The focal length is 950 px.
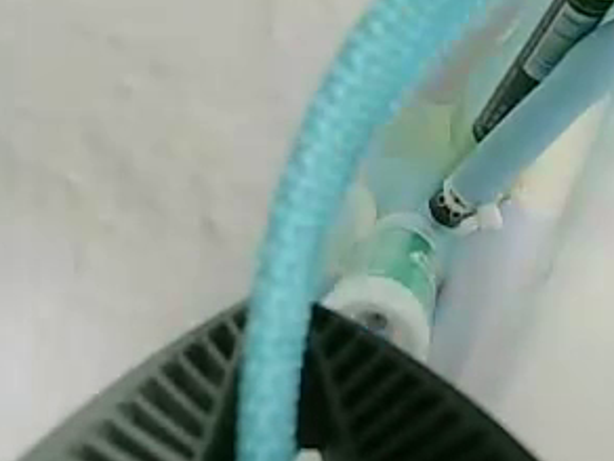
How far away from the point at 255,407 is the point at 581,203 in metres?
0.199

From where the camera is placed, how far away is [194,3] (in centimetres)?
29.4

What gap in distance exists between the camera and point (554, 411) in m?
0.290

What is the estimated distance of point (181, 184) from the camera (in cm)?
29.5

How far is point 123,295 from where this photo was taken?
0.976 ft

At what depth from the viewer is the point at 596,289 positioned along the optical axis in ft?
0.944

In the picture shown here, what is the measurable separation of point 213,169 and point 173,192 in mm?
14

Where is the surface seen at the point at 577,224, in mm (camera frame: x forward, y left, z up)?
(288, -82, 2)

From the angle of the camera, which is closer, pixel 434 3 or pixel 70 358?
pixel 434 3

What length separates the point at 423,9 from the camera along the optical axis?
98 mm

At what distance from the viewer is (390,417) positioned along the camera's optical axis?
0.109m

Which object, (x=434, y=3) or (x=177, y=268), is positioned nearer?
(x=434, y=3)

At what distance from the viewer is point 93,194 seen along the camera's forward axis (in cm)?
29.8

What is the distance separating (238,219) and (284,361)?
7.27 inches

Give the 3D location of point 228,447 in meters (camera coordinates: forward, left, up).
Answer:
(0.112, 0.009, -0.024)

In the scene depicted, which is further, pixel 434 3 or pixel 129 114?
pixel 129 114

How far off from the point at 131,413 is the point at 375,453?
2.7 centimetres

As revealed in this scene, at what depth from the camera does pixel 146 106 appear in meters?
0.296

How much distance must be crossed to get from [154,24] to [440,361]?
0.136 m

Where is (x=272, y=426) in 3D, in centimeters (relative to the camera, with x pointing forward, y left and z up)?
(11.1, 0.4, -2.2)
